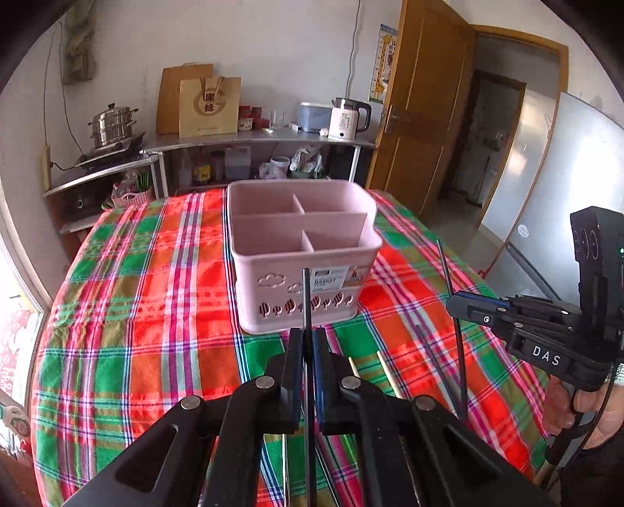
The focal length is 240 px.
Prompt: Please report the distance between the lens and pixel (348, 205). Tell me briefly.
Response: The depth of pixel (348, 205) is 28.1 centimetres.

Prompt: How far off is pixel (335, 441) from whoever took this picture? Tell me briefly.
Response: The estimated depth of pixel (335, 441) from the camera is 18.4 centimetres.

Prompt: Is pixel (423, 387) located more distant from the camera compared to pixel (390, 150)?
Response: Nope

